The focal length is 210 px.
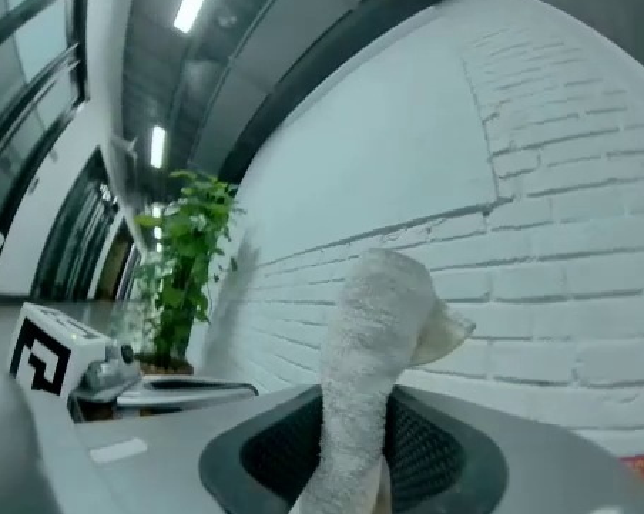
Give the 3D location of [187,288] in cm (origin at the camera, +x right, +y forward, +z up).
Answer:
(-75.9, 113.4, -15.9)

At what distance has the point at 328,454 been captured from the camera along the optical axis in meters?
0.075

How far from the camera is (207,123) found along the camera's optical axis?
8.482 feet

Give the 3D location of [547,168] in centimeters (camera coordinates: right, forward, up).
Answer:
(40.0, 25.3, 18.0)

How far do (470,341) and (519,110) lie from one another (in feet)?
1.768

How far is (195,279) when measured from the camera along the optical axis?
1.195m

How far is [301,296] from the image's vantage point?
71.8 cm

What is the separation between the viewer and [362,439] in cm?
7.3

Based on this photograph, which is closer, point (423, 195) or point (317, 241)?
point (423, 195)

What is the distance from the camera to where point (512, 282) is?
10.10 inches

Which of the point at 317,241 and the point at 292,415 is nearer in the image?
the point at 292,415

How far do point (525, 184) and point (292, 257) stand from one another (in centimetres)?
77.1

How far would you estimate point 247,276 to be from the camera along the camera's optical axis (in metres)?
1.247

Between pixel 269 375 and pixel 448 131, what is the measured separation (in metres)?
0.951

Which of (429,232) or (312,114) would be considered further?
(312,114)

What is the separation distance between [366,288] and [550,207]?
0.397 metres

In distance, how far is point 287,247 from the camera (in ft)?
3.091

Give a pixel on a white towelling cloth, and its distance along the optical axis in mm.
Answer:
[364, 336], 88 mm
